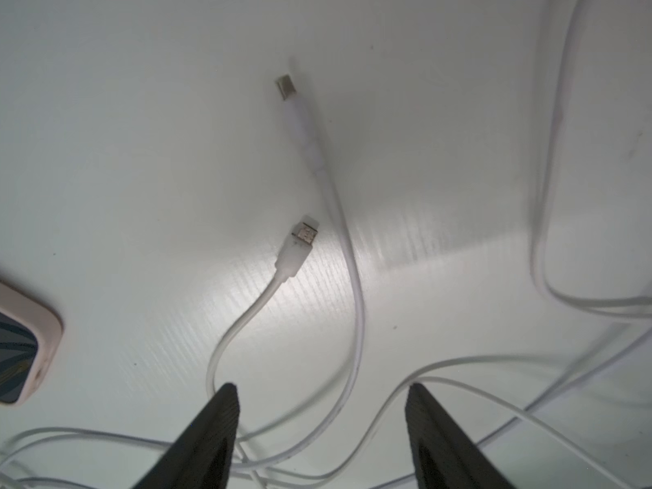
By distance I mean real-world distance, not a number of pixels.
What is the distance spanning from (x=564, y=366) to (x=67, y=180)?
0.261 meters

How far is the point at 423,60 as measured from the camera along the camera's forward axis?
0.331 feet

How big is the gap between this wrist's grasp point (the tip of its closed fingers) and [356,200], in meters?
0.073

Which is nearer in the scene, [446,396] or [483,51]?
[483,51]

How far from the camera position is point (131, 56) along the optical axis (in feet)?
0.337

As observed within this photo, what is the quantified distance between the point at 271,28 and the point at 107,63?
2.58 inches

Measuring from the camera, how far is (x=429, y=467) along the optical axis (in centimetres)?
8.1

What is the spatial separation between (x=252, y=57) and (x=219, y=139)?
32 mm

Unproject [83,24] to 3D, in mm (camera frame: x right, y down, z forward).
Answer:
(-90, -76, 99)

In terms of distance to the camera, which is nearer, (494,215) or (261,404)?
(494,215)

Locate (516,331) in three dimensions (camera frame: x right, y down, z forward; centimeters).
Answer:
(9.8, 4.1, 14.3)

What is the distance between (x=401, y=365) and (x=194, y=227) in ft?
0.419

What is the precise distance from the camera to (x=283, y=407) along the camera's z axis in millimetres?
169

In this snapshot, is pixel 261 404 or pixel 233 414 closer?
pixel 233 414

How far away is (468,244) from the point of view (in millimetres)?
127

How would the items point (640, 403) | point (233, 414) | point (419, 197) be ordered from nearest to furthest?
point (233, 414), point (419, 197), point (640, 403)

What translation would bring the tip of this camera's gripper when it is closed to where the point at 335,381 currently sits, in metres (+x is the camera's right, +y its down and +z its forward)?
(0.007, 0.024, 0.064)

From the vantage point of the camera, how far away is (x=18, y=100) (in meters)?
0.109

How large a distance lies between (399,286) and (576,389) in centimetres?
11.5

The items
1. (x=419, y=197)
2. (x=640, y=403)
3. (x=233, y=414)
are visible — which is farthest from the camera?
(x=640, y=403)

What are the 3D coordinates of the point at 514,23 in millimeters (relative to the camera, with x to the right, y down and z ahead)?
(66, -72, 96)

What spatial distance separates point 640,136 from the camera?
108 mm

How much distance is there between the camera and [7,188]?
123 millimetres

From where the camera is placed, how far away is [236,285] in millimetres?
139

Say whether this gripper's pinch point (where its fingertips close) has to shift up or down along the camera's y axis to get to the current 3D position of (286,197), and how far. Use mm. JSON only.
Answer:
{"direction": "up", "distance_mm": 69}

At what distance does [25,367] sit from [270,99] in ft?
0.631

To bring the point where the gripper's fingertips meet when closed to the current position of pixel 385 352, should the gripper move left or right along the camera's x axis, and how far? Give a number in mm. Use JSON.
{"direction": "right", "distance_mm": 33}
